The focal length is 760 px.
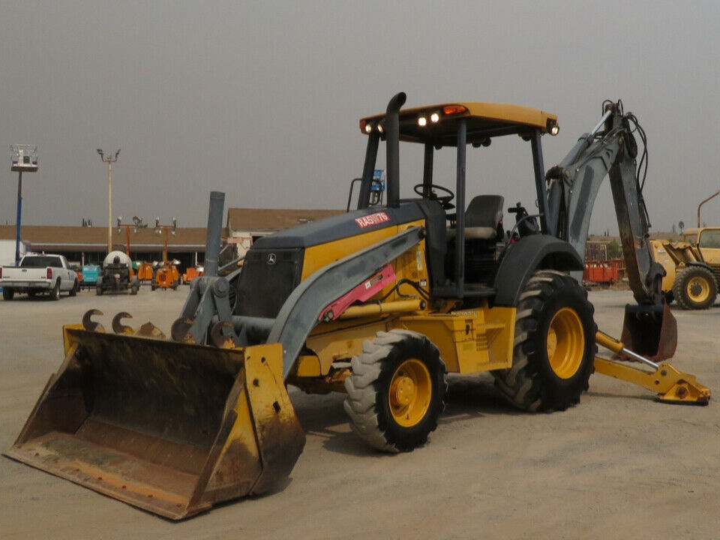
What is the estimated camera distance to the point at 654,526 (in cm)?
427

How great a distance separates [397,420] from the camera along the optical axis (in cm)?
586

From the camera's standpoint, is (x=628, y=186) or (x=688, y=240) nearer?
(x=628, y=186)

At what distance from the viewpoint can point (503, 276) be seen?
23.2ft

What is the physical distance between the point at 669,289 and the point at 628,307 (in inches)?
493

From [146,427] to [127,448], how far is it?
0.20 m

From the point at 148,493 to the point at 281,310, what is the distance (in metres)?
1.54

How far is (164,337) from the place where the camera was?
19.3ft

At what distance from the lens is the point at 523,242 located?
24.1 ft

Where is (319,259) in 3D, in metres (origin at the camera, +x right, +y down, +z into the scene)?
(-0.33, -0.09, 6.17)

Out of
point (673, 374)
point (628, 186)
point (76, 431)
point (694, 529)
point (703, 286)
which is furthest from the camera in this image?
point (703, 286)

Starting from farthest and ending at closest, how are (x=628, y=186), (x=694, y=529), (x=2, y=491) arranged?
(x=628, y=186)
(x=2, y=491)
(x=694, y=529)

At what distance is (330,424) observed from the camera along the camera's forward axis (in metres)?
7.05

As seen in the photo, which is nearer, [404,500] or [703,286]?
[404,500]

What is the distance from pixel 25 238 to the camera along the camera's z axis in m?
60.6

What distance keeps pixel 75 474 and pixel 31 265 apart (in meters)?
25.0

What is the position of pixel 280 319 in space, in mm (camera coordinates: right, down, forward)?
(-570, 354, 5494)

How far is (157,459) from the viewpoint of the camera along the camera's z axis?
5.38 metres

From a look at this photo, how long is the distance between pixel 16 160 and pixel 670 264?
38629 millimetres

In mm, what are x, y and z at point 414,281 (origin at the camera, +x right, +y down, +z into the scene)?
(482, 103, 6767)

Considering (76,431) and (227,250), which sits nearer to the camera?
(76,431)

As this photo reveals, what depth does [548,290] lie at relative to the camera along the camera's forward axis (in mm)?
7169

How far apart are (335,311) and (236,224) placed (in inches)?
1997
